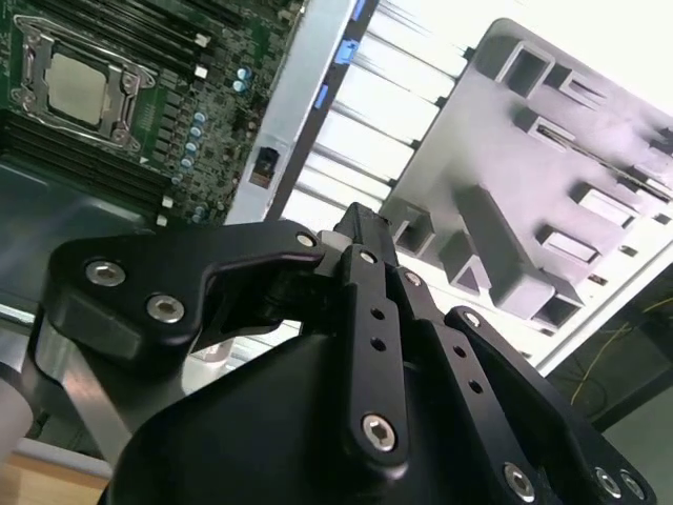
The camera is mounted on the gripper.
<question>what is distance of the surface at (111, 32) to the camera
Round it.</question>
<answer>about 30cm</answer>
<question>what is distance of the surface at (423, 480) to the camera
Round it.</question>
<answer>about 7cm</answer>
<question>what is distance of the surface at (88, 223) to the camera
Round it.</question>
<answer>about 35cm</answer>
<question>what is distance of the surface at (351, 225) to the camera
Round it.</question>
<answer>about 15cm</answer>
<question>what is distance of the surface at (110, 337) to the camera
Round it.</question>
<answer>about 7cm</answer>
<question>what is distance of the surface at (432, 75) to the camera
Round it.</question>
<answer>about 32cm</answer>
